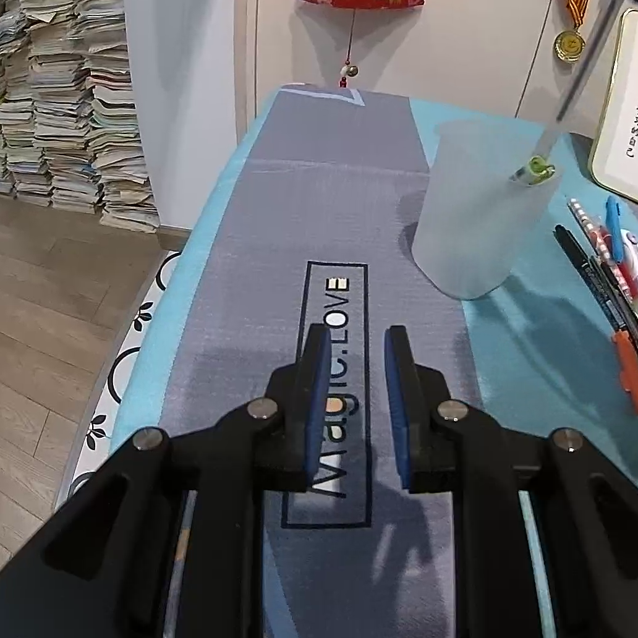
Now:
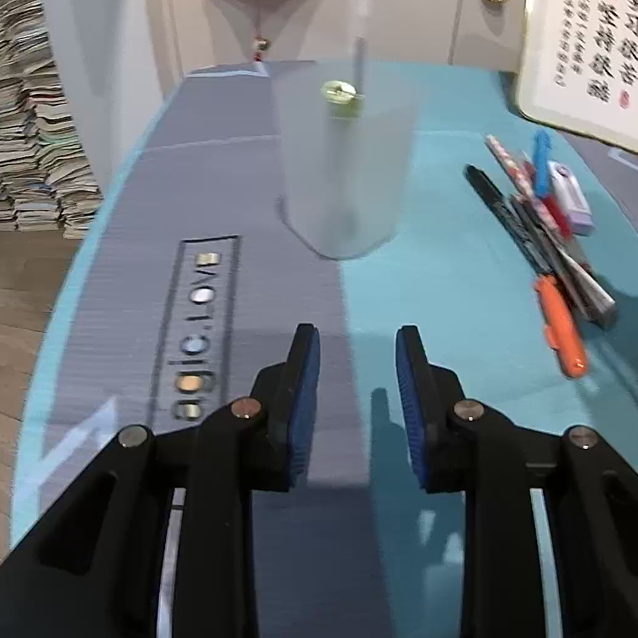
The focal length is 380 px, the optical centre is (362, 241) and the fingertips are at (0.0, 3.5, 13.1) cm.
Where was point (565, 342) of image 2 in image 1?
[635, 386]
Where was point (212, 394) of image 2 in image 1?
[354, 416]
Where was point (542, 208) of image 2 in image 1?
[616, 270]
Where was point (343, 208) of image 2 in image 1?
[469, 252]
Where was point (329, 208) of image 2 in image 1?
[456, 250]
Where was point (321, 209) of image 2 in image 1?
[449, 251]
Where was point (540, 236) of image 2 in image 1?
[617, 296]
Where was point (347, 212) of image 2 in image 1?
[472, 256]
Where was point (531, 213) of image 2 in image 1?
[609, 275]
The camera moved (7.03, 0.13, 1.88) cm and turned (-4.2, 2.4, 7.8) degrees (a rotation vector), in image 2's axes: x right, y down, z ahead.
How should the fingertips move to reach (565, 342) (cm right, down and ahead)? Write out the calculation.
In image 1: (635, 386)
Lens distortion: too large to triangulate
Estimated depth: about 18.0 cm
Right of the camera: about 11.0 cm
Down from the camera: about 5.5 cm
Offset = (right, down, depth) - fingertips = (11.0, 5.5, 18.0) - (0.0, 3.5, 13.1) = (11.0, 2.0, 4.9) cm
Between the fingers? no
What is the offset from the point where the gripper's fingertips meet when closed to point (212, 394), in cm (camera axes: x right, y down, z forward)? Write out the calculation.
In image 1: (354, 416)
Lens distortion: too large to triangulate
Estimated depth: about 15.9 cm
Right of the camera: about -7.1 cm
Down from the camera: about 7.2 cm
Offset = (right, down, depth) - fingertips = (-7.1, 7.2, 15.9) - (0.0, 3.5, 13.1) = (-7.1, 3.7, 2.8) cm
Between the fingers? no
